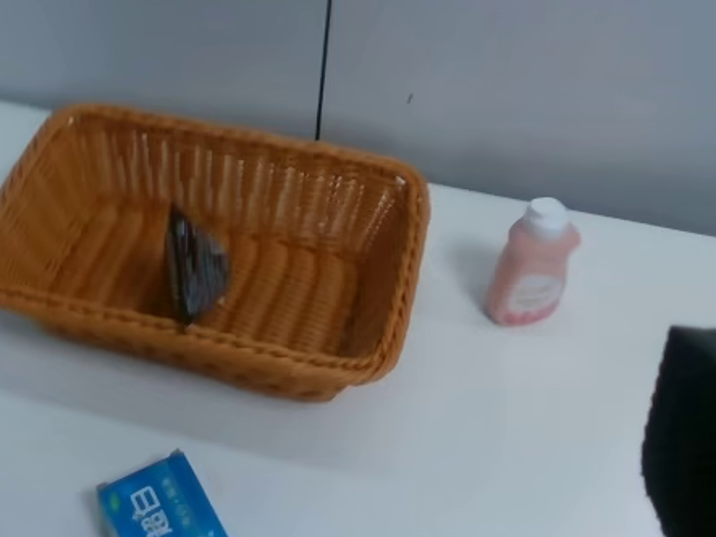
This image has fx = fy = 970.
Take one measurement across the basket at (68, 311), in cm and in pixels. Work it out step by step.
Real size ~ 17.7 cm
Edge pixels: (170, 364), (219, 126)
Size in the image = sqrt((219 - 170)**2 + (364 - 126)**2) = 243 px
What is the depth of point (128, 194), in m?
0.768
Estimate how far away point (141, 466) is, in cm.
63.1
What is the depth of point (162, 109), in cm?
85.6
